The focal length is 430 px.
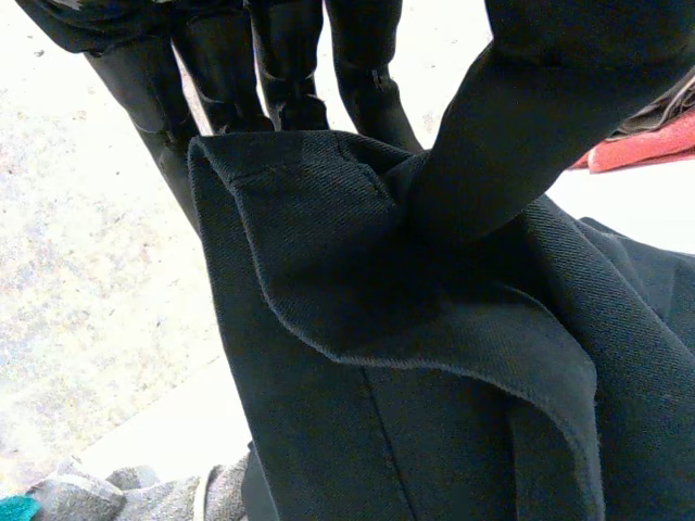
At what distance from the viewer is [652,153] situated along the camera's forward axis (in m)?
0.55

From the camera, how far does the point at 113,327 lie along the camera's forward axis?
620 mm

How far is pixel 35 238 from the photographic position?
567 millimetres

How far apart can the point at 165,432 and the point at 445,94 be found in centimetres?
76.2

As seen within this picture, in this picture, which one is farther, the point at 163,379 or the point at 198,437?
the point at 163,379

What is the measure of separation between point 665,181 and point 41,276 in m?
0.81

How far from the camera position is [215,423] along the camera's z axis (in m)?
0.50

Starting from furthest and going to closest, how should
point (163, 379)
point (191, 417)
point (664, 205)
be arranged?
1. point (163, 379)
2. point (191, 417)
3. point (664, 205)

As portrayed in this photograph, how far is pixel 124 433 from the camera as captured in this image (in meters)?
0.60

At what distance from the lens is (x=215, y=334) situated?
68.7 cm

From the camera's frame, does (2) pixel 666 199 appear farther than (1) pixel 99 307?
No

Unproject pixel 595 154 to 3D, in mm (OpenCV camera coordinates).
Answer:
(354, -157, 606)

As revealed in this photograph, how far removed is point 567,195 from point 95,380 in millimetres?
731

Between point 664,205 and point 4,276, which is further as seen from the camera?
point 4,276

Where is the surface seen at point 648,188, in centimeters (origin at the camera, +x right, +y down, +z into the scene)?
(36.6, -9.3, 51.5)

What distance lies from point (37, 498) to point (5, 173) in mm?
411

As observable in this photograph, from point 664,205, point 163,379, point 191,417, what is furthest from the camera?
point 163,379

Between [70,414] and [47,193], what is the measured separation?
31.2cm

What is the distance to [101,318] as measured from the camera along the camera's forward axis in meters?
0.61

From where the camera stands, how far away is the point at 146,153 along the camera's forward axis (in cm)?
61.7

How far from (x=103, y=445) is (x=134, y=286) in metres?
0.23

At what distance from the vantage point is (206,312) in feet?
2.23

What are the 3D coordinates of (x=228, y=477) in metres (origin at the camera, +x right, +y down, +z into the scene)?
(-0.098, 0.174, 0.345)
